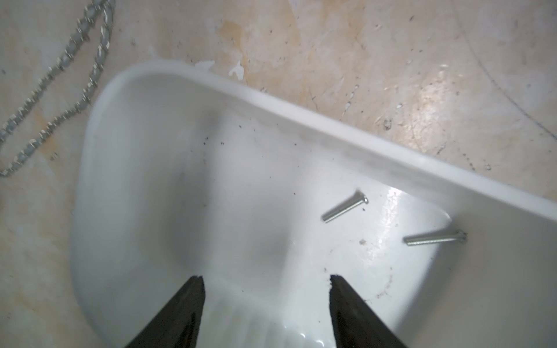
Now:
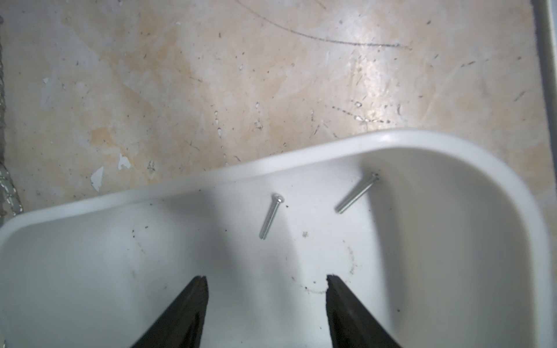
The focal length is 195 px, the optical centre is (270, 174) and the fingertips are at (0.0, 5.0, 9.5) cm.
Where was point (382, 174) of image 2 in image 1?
[468, 237]
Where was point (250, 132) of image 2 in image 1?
[375, 126]
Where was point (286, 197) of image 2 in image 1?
[369, 201]
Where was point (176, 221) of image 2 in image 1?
[256, 157]
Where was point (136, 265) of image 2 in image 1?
[188, 169]
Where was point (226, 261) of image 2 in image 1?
[277, 219]
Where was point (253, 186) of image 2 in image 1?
[345, 173]
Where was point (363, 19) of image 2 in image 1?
[550, 97]
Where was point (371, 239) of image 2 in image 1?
[414, 282]
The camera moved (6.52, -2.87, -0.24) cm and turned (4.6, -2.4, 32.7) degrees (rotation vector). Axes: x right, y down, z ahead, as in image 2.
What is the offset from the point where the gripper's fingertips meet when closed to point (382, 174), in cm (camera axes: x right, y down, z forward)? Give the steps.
In image 1: (468, 237)
Lens distortion: small
Corrected for the turn = (468, 237) rotated by (-4.6, 2.4, -32.7) degrees = (494, 130)
Shift in x = 494 − 382 = 112 px
Pixels from centre = 494 − 270 = 224 px
Depth = (focal length × move right − pixels from centre × move ahead) ÷ shift = (195 × 6.52 − 224 × (-0.24)) ÷ 112 = (1271.4 − (-53.76)) ÷ 112 = 1325.16 ÷ 112 = 11.8 cm
Right of the camera = (x − centre x) × depth ÷ focal length = (382 − 270) × 11.8 ÷ 195 = 6.8 cm
Down from the camera = (y − centre y) × depth ÷ focal length = (174 − 174) × 11.8 ÷ 195 = 0.0 cm
Offset = (right, down, depth) − fingertips = (6.8, 0.0, 11.8) − (0.0, 5.0, 9.5) = (6.8, -5.0, 2.3) cm
Between the fingers? no
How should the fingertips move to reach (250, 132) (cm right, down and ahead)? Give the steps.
In image 1: (375, 126)
Lens distortion: small
Corrected for the turn = (375, 126) rotated by (-4.6, 2.4, -32.7) degrees = (344, 90)
Shift in x = 344 − 250 = 94 px
Pixels from centre = 344 − 270 = 74 px
Depth = (focal length × move right − pixels from centre × move ahead) ÷ shift = (195 × 6.52 − 74 × (-0.24)) ÷ 94 = (1271.4 − (-17.76)) ÷ 94 = 1289.16 ÷ 94 = 13.7 cm
Right of the camera ≈ -1.4 cm
Down from the camera ≈ -2.7 cm
Offset = (right, down, depth) − fingertips = (-1.4, -2.7, 13.7) − (0.0, 5.0, 9.5) = (-1.4, -7.7, 4.2) cm
Between the fingers? no
